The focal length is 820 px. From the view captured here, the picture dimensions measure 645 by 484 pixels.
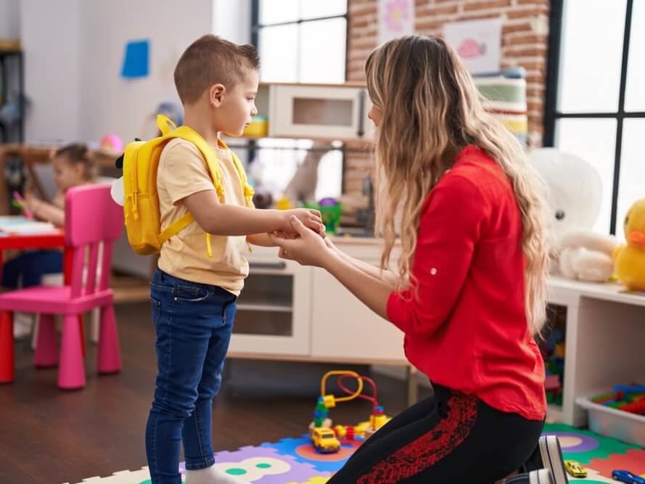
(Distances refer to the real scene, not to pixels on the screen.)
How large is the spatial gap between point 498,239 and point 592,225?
189cm

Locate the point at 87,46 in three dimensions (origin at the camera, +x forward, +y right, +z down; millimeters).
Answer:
(6229, -1783, -1485)

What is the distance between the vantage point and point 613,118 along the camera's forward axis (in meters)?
3.27

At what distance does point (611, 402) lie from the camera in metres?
2.89

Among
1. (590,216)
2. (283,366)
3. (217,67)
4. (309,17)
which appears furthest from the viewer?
(309,17)

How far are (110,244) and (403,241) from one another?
2288 millimetres

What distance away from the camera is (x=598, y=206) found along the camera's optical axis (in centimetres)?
313

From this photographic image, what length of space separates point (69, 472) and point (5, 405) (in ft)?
2.46

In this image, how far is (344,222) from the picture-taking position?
3.46 m

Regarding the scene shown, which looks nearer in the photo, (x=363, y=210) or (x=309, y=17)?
(x=363, y=210)

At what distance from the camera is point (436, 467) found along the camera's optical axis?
1422mm

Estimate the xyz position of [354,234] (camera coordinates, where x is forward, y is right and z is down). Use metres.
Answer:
(3.24, 0.13, -0.03)

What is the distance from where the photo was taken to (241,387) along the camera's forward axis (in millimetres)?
3326

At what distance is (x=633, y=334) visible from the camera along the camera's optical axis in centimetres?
305

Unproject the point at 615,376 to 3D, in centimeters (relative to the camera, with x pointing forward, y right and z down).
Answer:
(302, 107, 49)

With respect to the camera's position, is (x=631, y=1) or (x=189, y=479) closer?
(x=189, y=479)

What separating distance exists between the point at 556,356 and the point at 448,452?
1.85m

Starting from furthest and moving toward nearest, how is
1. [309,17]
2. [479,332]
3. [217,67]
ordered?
[309,17]
[217,67]
[479,332]

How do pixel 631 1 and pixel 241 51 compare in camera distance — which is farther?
pixel 631 1

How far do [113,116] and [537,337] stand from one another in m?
3.76

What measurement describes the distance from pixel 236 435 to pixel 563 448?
3.50 ft

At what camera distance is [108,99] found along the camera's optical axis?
19.6 ft

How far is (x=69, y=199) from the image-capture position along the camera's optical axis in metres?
3.17
